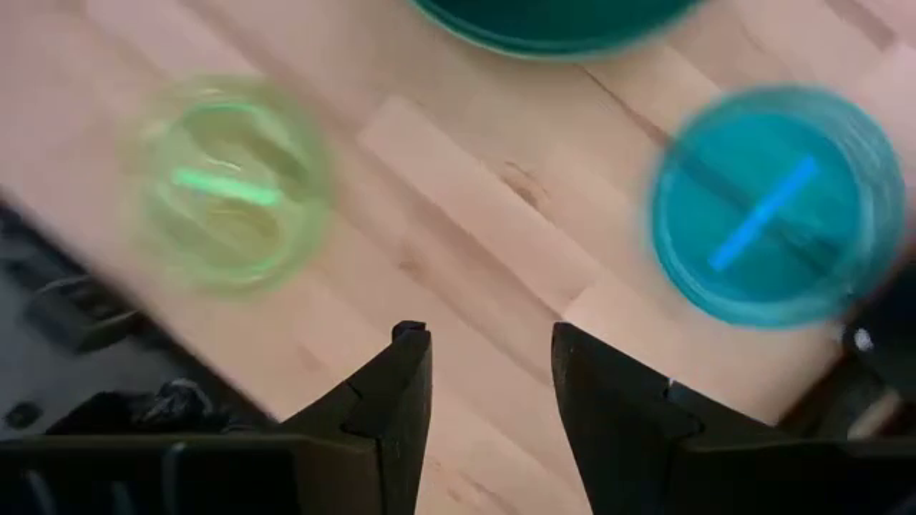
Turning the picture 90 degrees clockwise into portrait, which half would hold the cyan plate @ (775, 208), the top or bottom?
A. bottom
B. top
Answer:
A. bottom
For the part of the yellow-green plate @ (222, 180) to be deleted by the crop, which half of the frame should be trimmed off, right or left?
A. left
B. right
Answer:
A. left
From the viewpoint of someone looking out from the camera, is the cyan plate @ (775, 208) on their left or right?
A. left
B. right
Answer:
B. right
